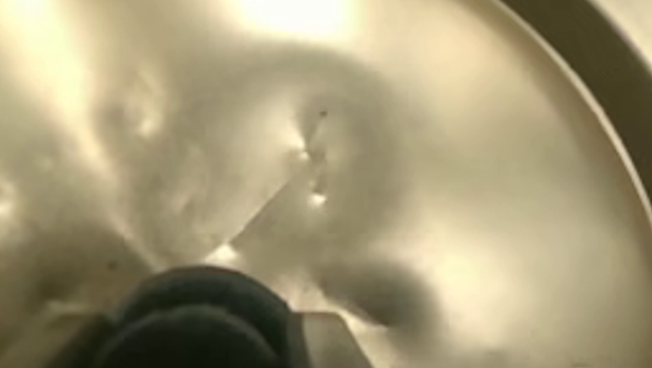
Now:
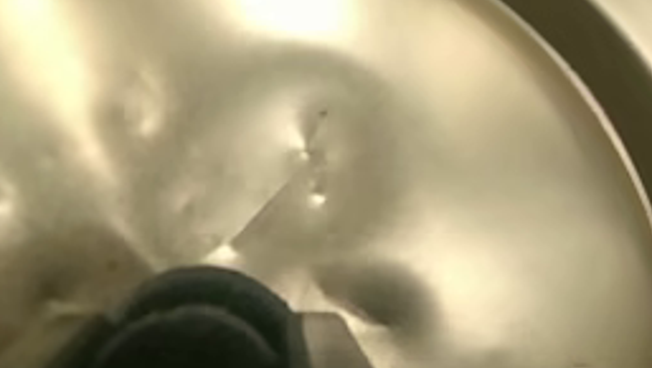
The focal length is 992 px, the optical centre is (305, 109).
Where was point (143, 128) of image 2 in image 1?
[143, 128]
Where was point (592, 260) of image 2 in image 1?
[592, 267]
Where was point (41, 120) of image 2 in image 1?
[41, 120]
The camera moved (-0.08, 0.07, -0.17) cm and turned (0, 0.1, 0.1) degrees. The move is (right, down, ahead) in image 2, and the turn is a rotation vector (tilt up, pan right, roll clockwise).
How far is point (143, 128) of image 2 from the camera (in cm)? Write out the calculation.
Same point in image 1: (143, 128)
Lens distortion: small
With the camera's turn undone = (143, 128) rotated by (0, -0.1, -0.1) degrees = (141, 128)
Shift in x = 141 - 143 = -2 px, too small to triangulate
Estimated depth: about 15.4 cm
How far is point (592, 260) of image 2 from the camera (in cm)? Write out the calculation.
Same point in image 1: (592, 267)
Lens distortion: small
With the camera's turn undone = (592, 267) rotated by (0, -0.1, -0.1) degrees = (590, 266)
Shift in y = 266 - 260 = 6 px, too small to triangulate
Estimated depth: about 15.6 cm
